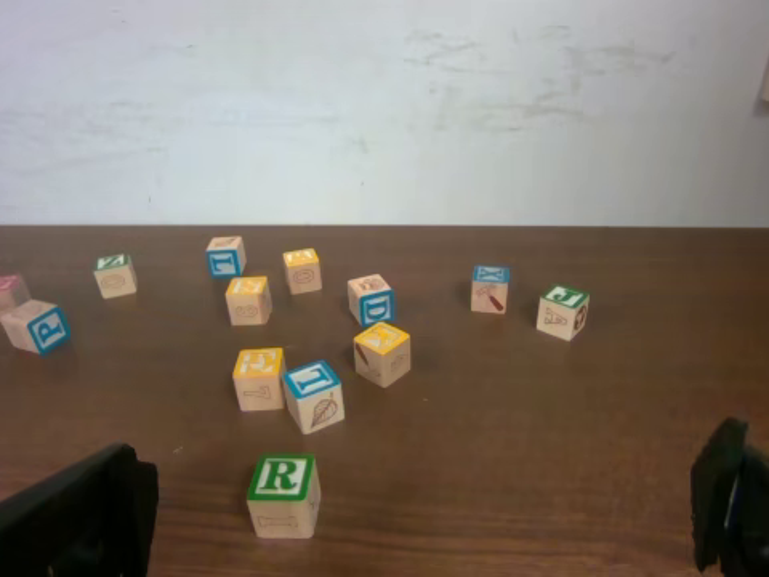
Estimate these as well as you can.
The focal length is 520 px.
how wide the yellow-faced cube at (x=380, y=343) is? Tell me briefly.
In reality, the yellow-faced cube at (x=380, y=343) is 40 mm wide.

